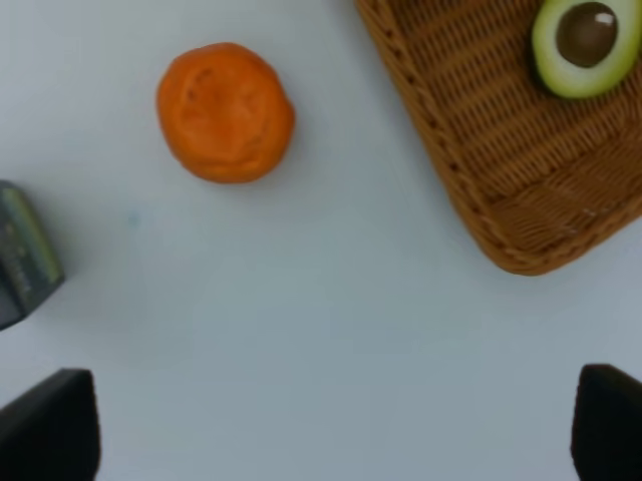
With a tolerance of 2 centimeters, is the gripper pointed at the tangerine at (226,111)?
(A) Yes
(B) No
B

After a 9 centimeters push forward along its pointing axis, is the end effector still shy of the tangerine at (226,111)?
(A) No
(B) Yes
B

